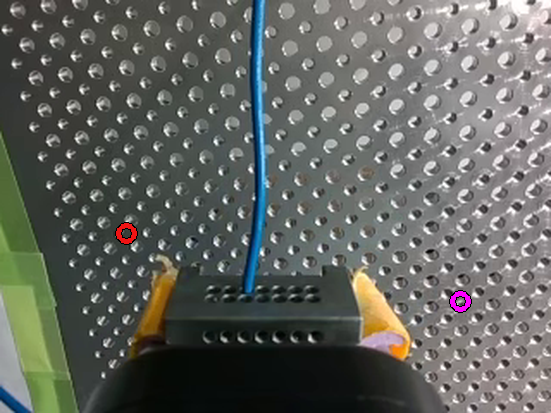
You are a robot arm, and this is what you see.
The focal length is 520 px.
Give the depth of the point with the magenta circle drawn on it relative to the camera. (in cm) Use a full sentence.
The camera depth at the point with the magenta circle drawn on it is 36.0 centimeters.
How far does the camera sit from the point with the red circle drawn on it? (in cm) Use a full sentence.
Looking through the camera, the point with the red circle drawn on it is about 35.9 centimeters away.
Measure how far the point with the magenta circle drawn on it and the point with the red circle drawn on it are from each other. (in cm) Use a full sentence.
The Euclidean distance from the point with the magenta circle drawn on it to the point with the red circle drawn on it measures 23.6 centimeters.
